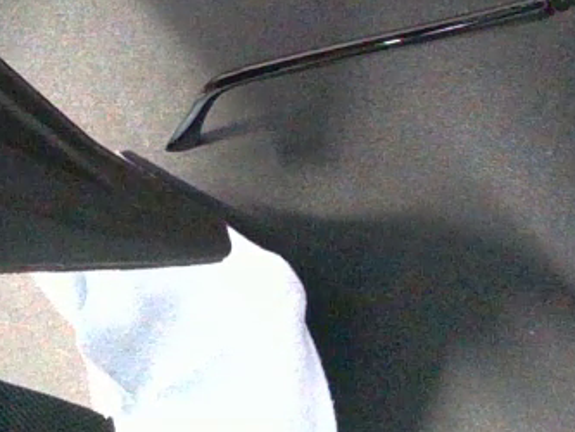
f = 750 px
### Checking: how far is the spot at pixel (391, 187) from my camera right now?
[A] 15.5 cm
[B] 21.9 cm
[A] 15.5 cm

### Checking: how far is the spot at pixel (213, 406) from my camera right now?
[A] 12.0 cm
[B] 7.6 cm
[A] 12.0 cm

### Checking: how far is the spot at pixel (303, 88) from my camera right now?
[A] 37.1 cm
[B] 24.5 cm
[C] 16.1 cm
[C] 16.1 cm

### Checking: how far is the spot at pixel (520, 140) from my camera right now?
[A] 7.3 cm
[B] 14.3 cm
[B] 14.3 cm

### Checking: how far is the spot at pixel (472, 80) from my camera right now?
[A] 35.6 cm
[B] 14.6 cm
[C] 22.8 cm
[B] 14.6 cm

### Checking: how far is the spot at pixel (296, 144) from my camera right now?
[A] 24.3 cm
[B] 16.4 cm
[B] 16.4 cm

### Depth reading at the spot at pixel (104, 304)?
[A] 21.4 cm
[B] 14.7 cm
[B] 14.7 cm

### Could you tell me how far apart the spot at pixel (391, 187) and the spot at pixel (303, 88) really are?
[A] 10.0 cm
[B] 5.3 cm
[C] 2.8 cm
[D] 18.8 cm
[C] 2.8 cm

